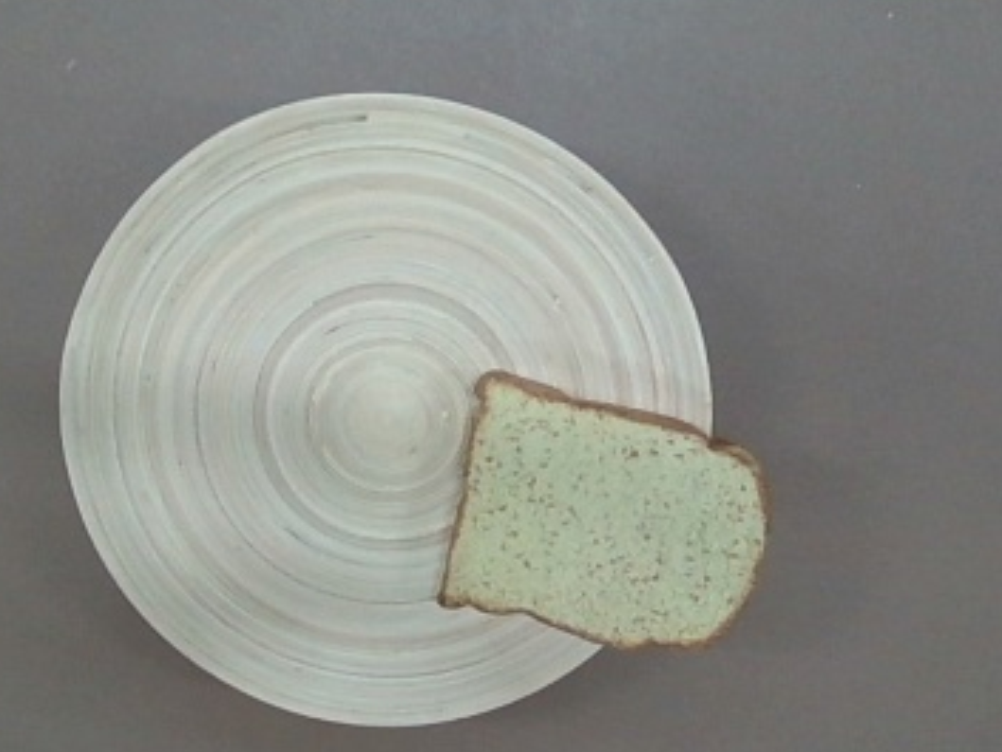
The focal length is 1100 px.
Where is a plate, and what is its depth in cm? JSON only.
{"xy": [273, 404], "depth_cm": 53.7}
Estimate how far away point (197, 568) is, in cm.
54.3
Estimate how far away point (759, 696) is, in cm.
58.7
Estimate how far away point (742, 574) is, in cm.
49.6
